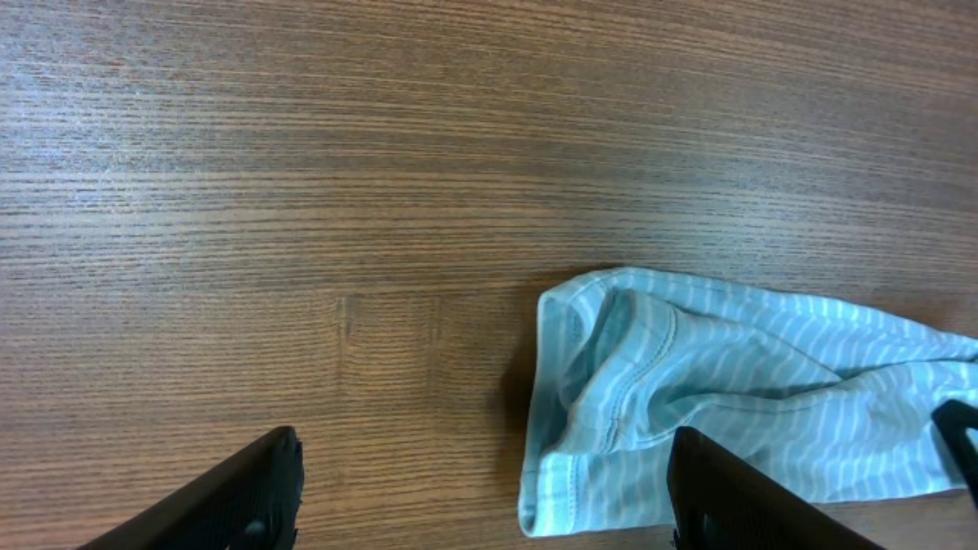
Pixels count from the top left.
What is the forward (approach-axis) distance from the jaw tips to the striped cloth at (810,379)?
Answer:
The striped cloth at (810,379): 0.13 meters.
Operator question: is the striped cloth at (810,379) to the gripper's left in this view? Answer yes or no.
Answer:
no
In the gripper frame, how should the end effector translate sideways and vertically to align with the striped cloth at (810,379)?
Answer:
It's 0.16 meters to the right and 0.08 meters down.
